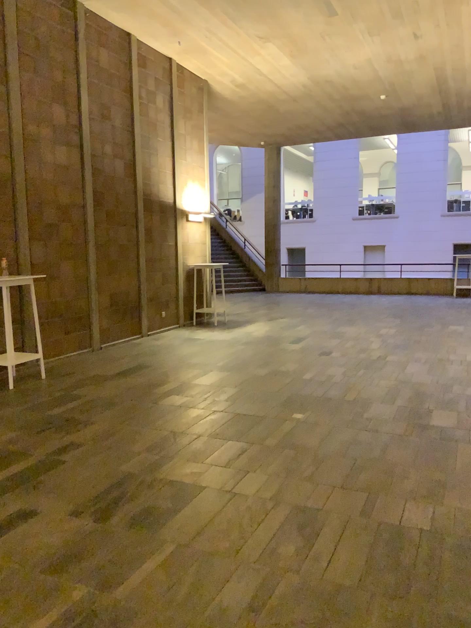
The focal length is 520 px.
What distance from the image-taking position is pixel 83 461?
3572mm

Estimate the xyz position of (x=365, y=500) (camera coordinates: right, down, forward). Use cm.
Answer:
(75, 110, 297)

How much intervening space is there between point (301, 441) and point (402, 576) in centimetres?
160

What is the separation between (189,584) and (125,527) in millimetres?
603

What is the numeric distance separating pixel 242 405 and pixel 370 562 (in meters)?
2.44

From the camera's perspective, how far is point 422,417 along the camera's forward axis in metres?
4.28

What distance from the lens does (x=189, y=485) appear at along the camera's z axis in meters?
3.19

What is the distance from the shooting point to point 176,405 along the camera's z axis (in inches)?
189

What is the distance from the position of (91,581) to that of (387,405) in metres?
3.07

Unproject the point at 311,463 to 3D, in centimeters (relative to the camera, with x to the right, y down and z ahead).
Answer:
(51, 104, 347)

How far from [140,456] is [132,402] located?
1.28 meters

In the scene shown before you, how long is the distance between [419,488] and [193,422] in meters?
1.90

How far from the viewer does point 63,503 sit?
9.83 ft

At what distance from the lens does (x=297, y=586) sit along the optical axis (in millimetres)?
2227

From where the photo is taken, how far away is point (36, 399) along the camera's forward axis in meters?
4.93

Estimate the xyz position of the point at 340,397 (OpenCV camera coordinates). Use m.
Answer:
(0.99, 0.84, 4.85)

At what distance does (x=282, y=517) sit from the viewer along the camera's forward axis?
2805 mm

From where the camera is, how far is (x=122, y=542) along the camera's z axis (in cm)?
258
